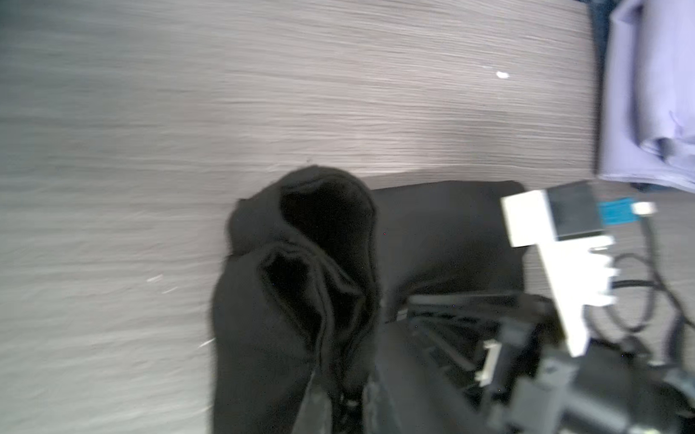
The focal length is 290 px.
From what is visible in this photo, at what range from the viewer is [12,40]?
7.69 inches

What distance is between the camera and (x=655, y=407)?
0.487ft

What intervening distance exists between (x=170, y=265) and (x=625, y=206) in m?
0.29

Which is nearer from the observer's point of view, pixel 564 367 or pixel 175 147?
pixel 564 367

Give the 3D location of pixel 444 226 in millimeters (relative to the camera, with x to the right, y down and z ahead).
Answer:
(88, 8, 262)

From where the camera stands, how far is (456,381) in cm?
19.6

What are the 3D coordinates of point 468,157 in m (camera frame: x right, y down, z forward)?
(0.121, -0.055, 0.287)

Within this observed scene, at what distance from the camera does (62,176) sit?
0.19 meters

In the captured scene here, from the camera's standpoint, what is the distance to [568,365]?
154 mm

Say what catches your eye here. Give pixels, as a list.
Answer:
- black skirt [271,329]

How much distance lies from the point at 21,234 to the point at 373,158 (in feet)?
0.84

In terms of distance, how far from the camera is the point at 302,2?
0.852 feet

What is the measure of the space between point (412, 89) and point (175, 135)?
8.38 inches

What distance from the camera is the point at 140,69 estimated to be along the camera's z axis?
8.48 inches

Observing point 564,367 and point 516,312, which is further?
point 516,312

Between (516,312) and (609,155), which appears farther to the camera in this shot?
(609,155)

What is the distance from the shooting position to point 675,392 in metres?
0.15

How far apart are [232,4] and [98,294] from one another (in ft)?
0.77
